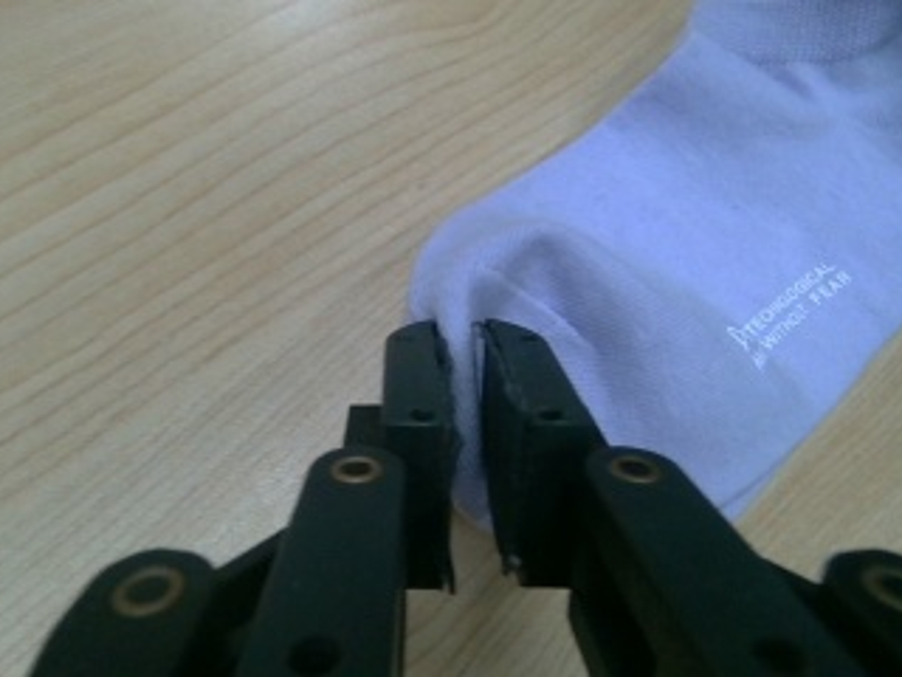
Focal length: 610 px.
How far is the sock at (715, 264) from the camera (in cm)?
14.4
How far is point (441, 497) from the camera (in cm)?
7.6
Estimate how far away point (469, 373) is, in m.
0.096
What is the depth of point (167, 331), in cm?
13.3
